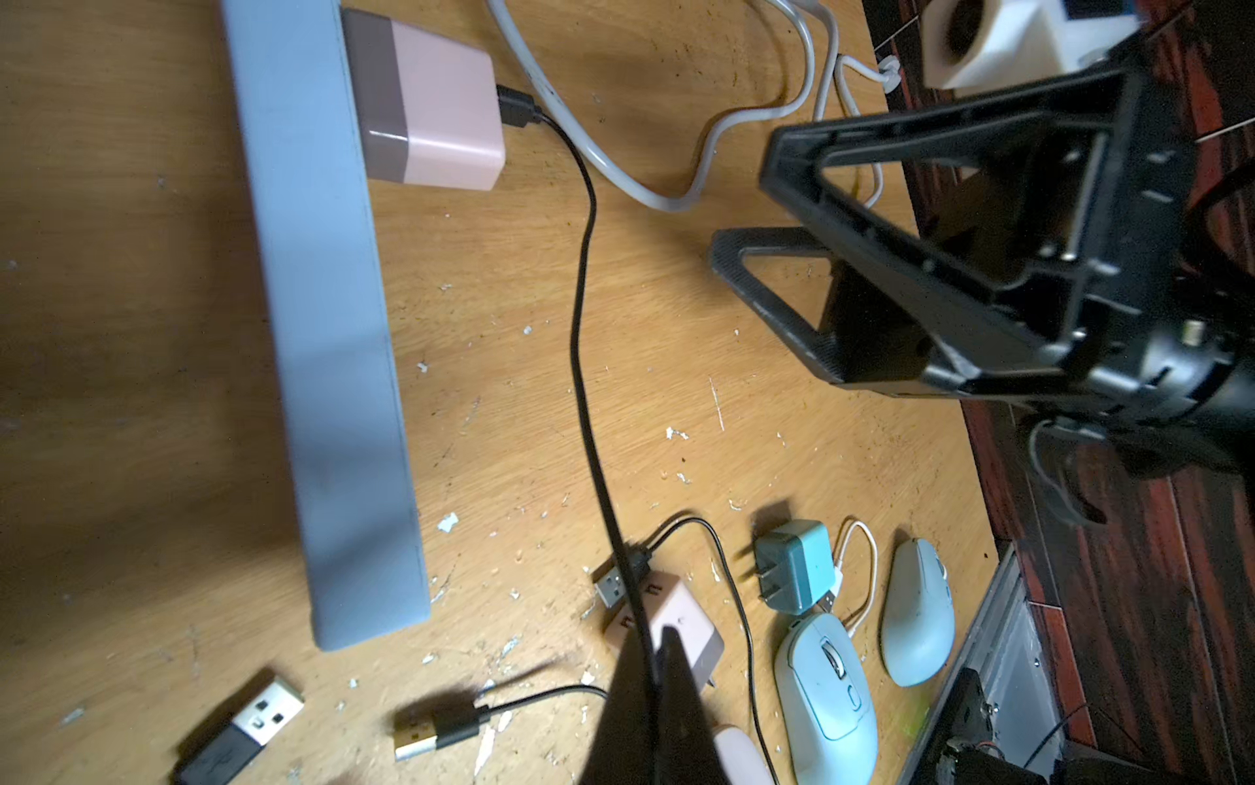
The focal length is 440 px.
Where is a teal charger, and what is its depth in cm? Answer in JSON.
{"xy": [795, 564], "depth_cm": 25.8}
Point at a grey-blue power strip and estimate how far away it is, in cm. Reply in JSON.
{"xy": [320, 339], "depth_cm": 11.3}
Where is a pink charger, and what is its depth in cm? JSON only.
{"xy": [434, 103], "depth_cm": 14.1}
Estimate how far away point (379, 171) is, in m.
0.142
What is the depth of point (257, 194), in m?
0.109
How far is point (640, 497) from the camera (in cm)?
22.7
